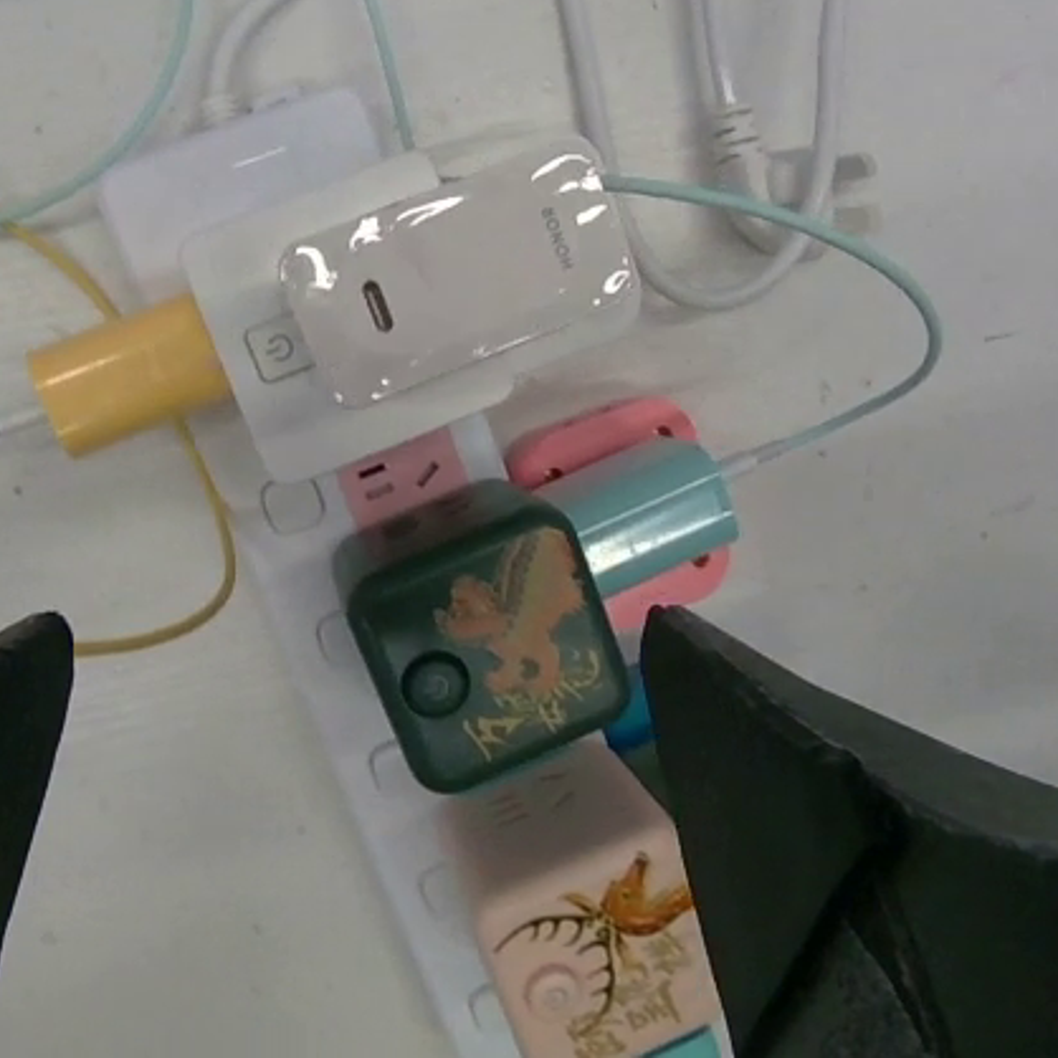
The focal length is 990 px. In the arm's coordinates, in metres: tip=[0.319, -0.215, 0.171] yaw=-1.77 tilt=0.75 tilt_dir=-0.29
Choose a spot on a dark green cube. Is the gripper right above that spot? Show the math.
Dark green cube: at (484, 639)
Going straight down, the gripper lands at: (339, 498)
Error right in the picture ~ 0.031 m
Error up in the picture ~ -0.024 m
Picture right, in the arm's axes = (cos(yaw), sin(yaw)) = (cos(-1.77), sin(-1.77)) = (-0.198, -0.980)
Picture up, in the arm's axes = (-sin(yaw), cos(yaw)) = (0.980, -0.198)
Move = error right * picture right + error up * picture up = 0.031 * (-0.198, -0.980) + (-0.024) * (0.980, -0.198) = (-0.030, -0.026) m
Goal = tip + move = (0.319, -0.215) + (-0.030, -0.026) = (0.289, -0.241) m
Distance to move = sqrt((-0.030)**2 + (-0.026)**2) = 0.040 m
Lined up (within 0.02 m)? 0.040 >= 0.02, so no
